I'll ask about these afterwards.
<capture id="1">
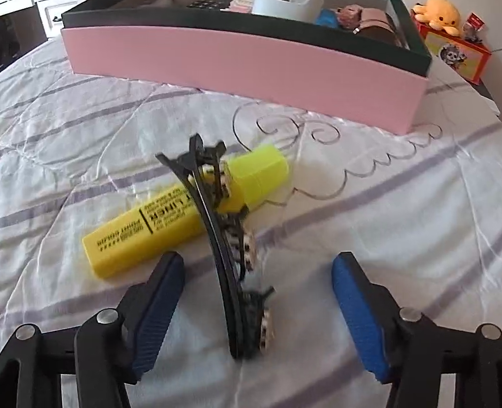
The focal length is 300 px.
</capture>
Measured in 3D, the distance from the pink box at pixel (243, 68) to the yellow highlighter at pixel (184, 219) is 10.9 cm.
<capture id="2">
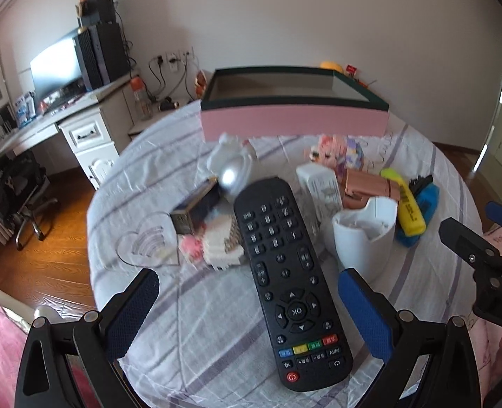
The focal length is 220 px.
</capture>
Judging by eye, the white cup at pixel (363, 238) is 12.2 cm from the camera.
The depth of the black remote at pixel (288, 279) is 12.6 cm.
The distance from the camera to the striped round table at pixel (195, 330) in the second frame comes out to 12.6 cm.
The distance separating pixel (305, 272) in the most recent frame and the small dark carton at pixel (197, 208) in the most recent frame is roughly 10.1 cm.
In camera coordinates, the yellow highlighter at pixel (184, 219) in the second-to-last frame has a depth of 12.3 cm.
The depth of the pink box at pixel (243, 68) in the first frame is 17.7 cm.
